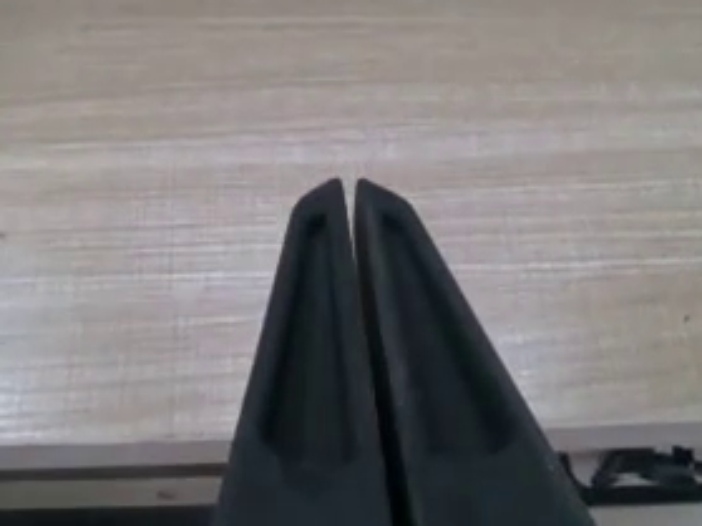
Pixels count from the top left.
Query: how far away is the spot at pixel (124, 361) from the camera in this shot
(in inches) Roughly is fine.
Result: 13 in.
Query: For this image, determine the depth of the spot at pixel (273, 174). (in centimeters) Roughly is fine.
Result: 38 cm.
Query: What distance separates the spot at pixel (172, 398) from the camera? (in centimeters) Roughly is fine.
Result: 32 cm.
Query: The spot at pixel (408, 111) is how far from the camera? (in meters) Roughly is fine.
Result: 0.40 m.
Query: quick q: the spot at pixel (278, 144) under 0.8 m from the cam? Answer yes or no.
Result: Yes.
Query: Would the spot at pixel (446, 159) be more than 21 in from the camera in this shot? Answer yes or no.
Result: No.
